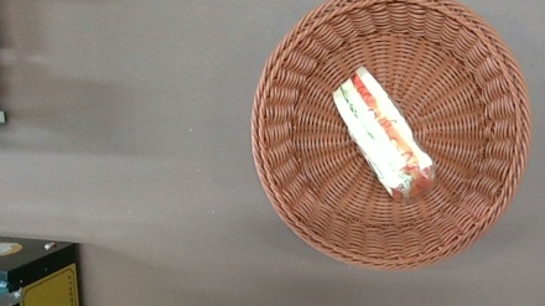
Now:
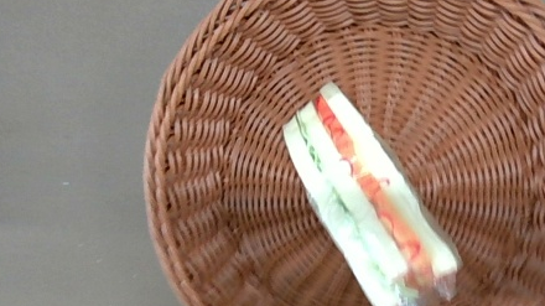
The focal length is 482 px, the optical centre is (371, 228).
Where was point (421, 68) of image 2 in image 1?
[416, 58]
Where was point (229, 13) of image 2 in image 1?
[306, 25]
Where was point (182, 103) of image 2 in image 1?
[275, 77]
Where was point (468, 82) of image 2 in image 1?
[445, 67]
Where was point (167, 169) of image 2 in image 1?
[265, 116]
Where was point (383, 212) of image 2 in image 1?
[392, 137]
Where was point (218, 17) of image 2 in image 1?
[299, 28]
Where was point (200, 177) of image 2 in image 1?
[280, 124]
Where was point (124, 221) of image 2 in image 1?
[227, 153]
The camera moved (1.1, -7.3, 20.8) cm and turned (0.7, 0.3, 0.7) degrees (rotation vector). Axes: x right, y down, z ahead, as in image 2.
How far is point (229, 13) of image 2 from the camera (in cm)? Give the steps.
In image 1: (306, 25)
Lens distortion: small
With the camera's turn undone = (306, 25) rotated by (-0.7, -0.3, -0.7) degrees = (301, 33)
Shift in x = 301 − 229 = 72 px
Pixels from centre = 301 − 371 = -70 px
Depth = (focal length × move right − pixels from centre × move ahead) / shift = (482 × 1.1 − (-70) × 20.8) / 72 = (530.2 − (-1456)) / 72 = 1986.2 / 72 = 27.6 cm
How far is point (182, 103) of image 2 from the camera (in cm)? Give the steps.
In image 1: (275, 77)
Lens distortion: small
With the camera's turn undone = (275, 77) rotated by (-0.7, -0.3, -0.7) degrees = (271, 84)
Shift in x = 271 − 182 = 89 px
Pixels from centre = 271 − 371 = -100 px
Depth = (focal length × move right − pixels from centre × move ahead) / shift = (482 × 1.1 − (-100) × 20.8) / 89 = (530.2 − (-2080)) / 89 = 2610.2 / 89 = 29.3 cm
